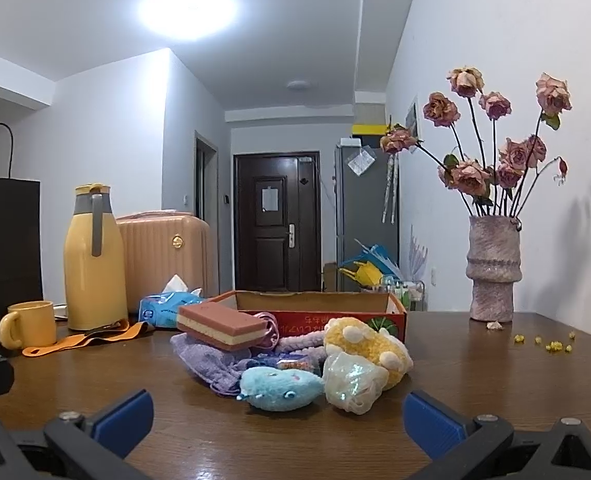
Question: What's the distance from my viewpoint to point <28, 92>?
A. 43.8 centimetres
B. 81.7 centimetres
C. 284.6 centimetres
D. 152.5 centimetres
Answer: C. 284.6 centimetres

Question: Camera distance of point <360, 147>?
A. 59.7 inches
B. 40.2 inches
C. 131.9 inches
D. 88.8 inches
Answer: C. 131.9 inches

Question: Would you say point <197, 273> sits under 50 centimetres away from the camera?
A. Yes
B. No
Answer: B. No

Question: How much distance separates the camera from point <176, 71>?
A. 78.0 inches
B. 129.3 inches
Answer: B. 129.3 inches

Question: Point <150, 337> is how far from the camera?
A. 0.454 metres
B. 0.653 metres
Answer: B. 0.653 metres

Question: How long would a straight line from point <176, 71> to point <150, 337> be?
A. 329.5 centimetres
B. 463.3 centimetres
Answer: A. 329.5 centimetres

